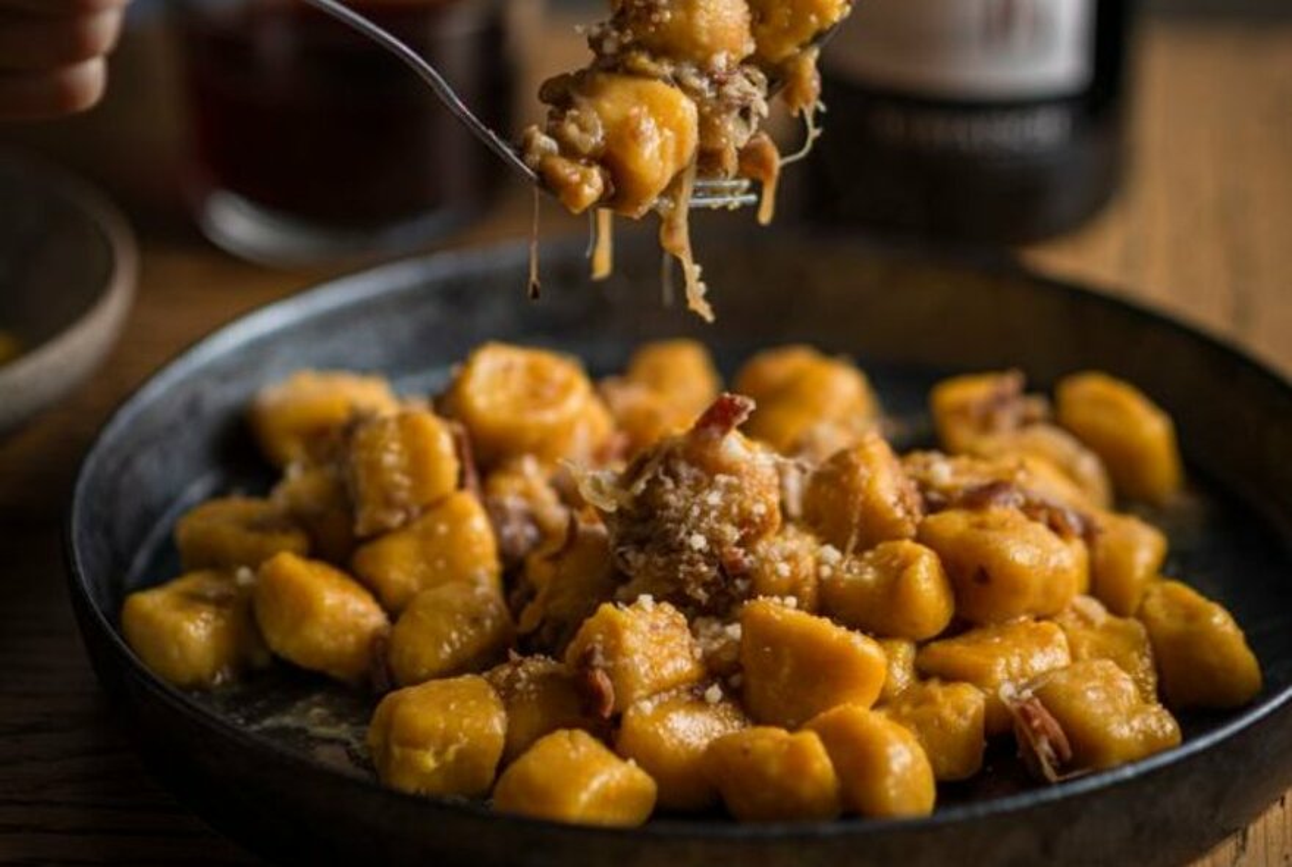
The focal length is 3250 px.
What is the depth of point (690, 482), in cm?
58.8
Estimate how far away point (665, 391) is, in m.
0.703
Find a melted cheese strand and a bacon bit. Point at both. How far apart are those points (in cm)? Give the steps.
Melted cheese strand: at (683, 241), depth ~ 58.7 cm
Bacon bit: at (1028, 507), depth ~ 61.3 cm
Difference in the image plane ~ 8.1 cm
Depth difference = 61.3 - 58.7 = 2.6 cm
Straight-line distance = sqrt(difference in the image plane**2 + depth difference**2) = sqrt(8.1**2 + 2.6**2) = 8.5 cm
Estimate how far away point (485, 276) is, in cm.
73.6
